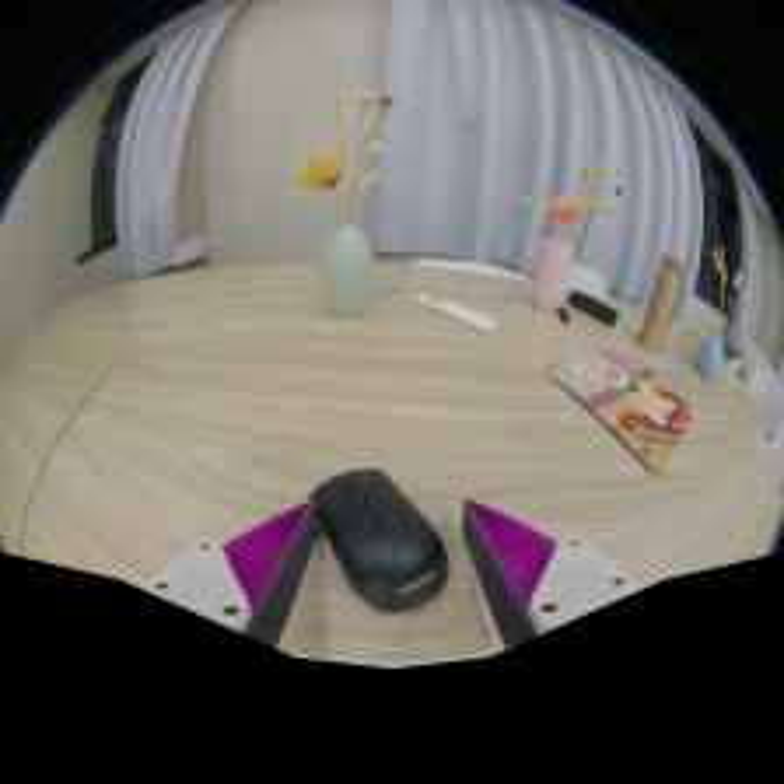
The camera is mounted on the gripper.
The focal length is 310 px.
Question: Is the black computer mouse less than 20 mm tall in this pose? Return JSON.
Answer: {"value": false}

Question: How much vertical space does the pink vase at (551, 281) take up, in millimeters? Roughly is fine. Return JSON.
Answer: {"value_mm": 140}

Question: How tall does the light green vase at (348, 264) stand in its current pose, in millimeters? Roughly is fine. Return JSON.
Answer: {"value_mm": 120}

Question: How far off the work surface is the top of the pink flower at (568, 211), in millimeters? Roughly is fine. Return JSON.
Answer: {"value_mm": 228}

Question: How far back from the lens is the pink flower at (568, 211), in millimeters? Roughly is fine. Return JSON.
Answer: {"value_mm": 380}

